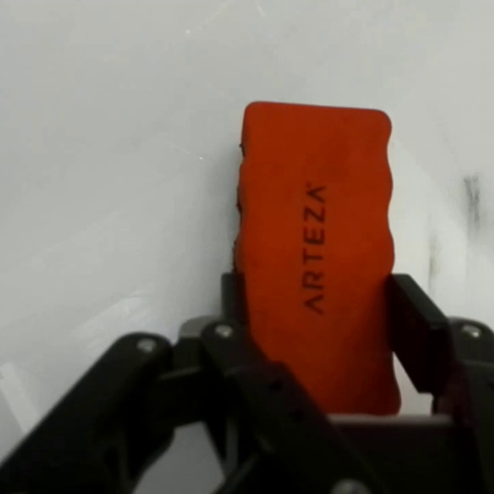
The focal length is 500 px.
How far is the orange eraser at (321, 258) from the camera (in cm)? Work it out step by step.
True span ≈ 5.3 cm
Endpoints: (234, 261), (393, 256)
Span in pixels = √((393 − 234)² + (261 − 256)²) = 159 px
Depth = focal length × true span ÷ span in pixels = 500 × 5.3 ÷ 159 = 16.7 cm
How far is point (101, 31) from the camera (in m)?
0.231
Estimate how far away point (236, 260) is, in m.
0.168
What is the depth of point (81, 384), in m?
0.104
